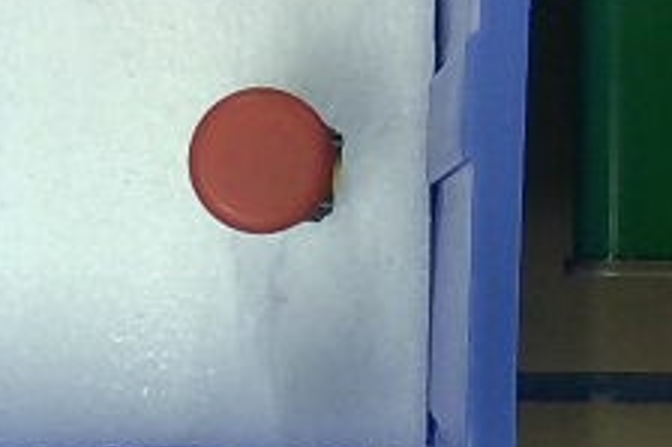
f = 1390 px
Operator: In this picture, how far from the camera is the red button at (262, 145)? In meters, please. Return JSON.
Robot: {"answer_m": 0.363}
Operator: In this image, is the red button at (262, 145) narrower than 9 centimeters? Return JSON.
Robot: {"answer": true}
